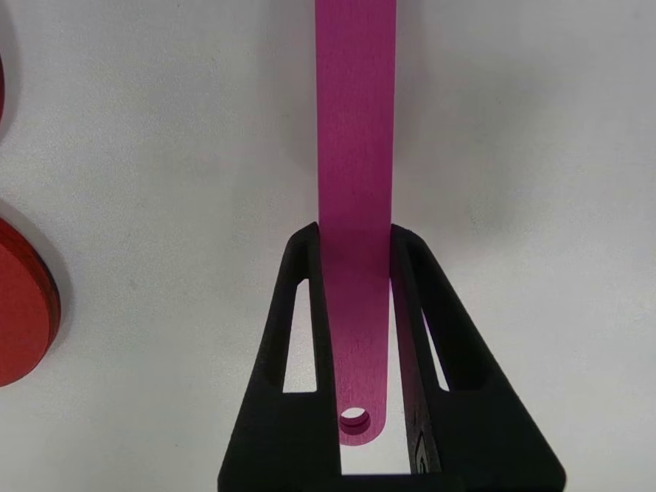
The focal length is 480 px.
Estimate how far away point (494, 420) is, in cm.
7.3
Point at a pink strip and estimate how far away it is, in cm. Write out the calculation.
Location: (351, 299)
Endpoints: (319, 222), (390, 222)
Size in pixels = 390 - 319 = 71 px
Actual size ~ 1.7 cm
Depth = focal length * actual size / size in pixels = 480 * 1.7 / 71 = 11.5 cm
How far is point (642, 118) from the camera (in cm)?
12.6
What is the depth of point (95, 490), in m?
0.200
